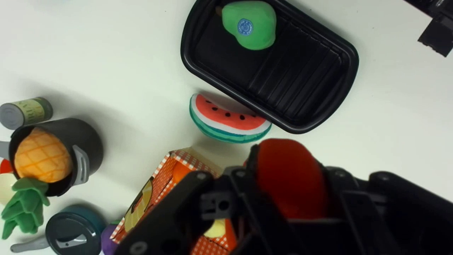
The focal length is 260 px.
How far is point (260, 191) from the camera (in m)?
0.104
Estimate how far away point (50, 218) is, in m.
0.483
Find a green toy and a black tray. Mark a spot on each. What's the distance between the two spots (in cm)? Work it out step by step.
Green toy: pixel (249, 18), depth ≈ 33.6 cm
Black tray: pixel (288, 80), depth ≈ 40.7 cm
Offset across the image ≈ 9.5 cm
Depth offset = 40.7 - 33.6 = 7.1 cm
Total distance = sqrt(offset across the image^2 + depth offset^2) = sqrt(9.5^2 + 7.1^2) = 11.9 cm
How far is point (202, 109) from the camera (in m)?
0.397
